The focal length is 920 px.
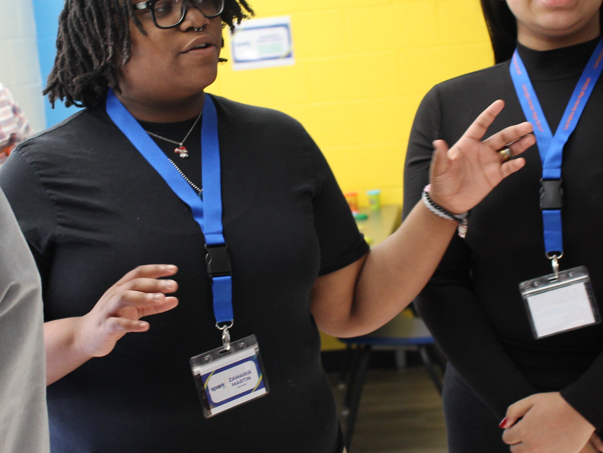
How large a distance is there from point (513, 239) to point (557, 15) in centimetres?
38

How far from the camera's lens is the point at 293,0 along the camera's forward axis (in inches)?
168

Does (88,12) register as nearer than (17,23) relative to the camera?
Yes

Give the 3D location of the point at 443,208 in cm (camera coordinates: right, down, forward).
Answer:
(23, -3, 149)

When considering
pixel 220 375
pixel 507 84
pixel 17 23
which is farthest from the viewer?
pixel 17 23

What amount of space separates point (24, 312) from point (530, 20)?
1.01 meters

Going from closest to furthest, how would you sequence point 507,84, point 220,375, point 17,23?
point 220,375
point 507,84
point 17,23

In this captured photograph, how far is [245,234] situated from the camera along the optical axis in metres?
1.36

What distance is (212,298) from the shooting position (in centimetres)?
134

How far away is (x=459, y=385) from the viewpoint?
1603 mm

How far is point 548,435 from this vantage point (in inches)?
56.2

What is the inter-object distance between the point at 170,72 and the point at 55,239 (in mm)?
301

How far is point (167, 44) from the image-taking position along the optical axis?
1.39 metres

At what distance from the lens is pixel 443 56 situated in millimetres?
4233

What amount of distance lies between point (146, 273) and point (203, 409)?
0.76 feet

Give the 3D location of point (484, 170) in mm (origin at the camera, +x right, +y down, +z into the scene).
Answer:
(290, -89, 1465)

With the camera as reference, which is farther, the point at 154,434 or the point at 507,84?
the point at 507,84

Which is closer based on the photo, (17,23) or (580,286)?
(580,286)

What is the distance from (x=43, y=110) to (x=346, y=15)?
154cm

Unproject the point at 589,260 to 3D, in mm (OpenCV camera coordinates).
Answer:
(463, 53, 1491)

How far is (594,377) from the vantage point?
56.9 inches

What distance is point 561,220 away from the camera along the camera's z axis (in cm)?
149

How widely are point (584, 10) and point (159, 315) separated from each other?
859 mm
